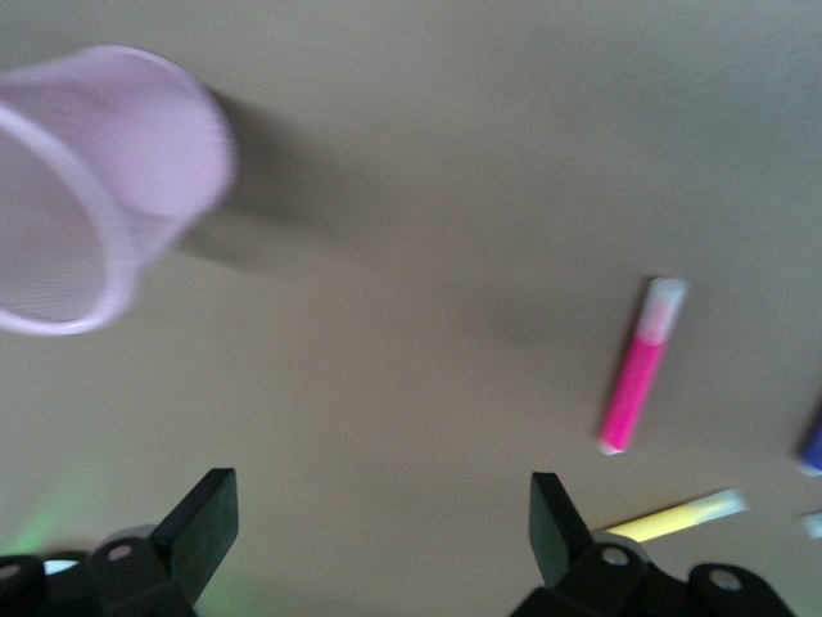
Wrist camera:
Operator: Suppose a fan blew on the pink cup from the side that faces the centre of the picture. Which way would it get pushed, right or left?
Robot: left
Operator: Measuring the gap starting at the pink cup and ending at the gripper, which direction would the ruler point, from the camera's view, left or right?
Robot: right
